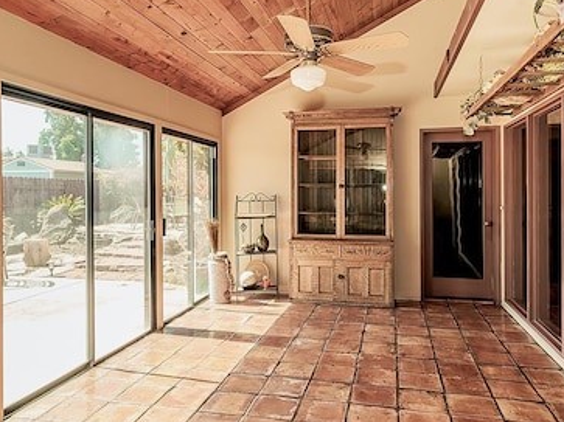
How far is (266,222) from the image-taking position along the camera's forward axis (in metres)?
6.36

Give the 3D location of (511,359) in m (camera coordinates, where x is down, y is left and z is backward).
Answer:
(1.21, -1.87, -3.80)

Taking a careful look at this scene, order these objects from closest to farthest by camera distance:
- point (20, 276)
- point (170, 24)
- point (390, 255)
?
point (20, 276), point (170, 24), point (390, 255)

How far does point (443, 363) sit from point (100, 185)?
10.3ft

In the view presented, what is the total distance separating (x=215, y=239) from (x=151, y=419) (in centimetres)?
328

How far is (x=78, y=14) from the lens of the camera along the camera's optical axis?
3095 millimetres

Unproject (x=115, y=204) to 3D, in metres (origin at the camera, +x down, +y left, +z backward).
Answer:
(-0.06, 1.44, -4.05)

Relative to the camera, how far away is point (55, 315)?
343 cm

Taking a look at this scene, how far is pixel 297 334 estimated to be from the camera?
4502 millimetres

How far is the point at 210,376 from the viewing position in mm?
3526

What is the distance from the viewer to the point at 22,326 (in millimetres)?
3137

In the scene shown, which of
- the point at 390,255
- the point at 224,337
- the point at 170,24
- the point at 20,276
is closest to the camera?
the point at 20,276

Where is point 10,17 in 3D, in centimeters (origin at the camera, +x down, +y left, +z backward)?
(-119, 167, -285)

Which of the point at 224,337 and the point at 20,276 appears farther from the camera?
the point at 224,337

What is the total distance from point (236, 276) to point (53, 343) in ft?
10.4

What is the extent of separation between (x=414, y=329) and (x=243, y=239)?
106 inches

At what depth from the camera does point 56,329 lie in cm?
345

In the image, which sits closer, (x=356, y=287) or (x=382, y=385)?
(x=382, y=385)

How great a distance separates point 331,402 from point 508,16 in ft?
9.37

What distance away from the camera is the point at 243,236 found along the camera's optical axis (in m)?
6.43

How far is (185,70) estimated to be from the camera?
4.66 m

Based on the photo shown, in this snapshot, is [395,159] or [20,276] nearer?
[20,276]

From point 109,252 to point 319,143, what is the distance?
2868mm
